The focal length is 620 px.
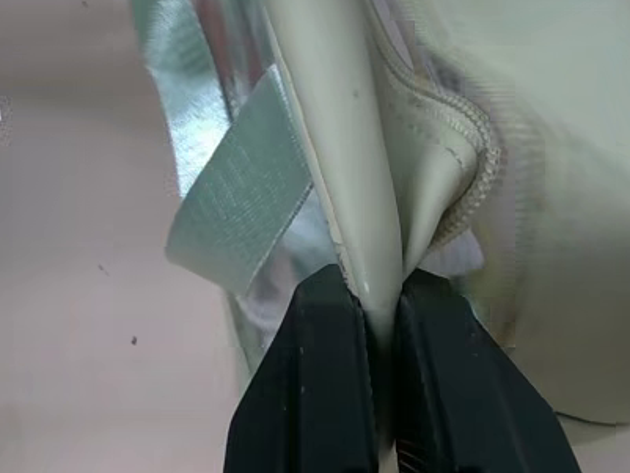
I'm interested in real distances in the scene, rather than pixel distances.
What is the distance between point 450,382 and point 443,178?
31 millimetres

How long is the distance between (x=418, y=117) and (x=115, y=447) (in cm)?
17.9

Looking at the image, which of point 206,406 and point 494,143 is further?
point 206,406

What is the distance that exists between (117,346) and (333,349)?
182mm

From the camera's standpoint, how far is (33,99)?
0.285m

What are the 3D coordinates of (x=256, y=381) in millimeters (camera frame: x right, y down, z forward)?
(-7, 17, 71)

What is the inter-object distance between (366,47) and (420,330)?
42mm

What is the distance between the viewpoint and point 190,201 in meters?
0.136

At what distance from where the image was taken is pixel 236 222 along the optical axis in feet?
0.422

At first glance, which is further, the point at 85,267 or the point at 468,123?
the point at 85,267

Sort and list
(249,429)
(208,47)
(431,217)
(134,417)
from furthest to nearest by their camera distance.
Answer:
(134,417), (208,47), (431,217), (249,429)

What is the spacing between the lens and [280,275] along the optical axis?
5.01 inches

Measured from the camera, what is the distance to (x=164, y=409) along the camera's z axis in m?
0.224

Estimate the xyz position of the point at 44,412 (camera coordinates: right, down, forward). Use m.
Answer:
(-0.098, 0.064, 0.223)

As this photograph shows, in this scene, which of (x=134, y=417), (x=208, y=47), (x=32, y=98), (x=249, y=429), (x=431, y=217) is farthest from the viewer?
(x=32, y=98)

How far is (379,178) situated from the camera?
8.1 centimetres

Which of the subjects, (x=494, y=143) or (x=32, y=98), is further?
(x=32, y=98)

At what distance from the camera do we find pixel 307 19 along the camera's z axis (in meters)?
0.087

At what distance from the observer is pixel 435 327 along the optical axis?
7.5 centimetres

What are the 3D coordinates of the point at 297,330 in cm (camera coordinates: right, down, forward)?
(-0.2, 1.1, 7.4)

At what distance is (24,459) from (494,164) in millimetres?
201

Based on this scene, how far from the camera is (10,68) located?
0.293 m
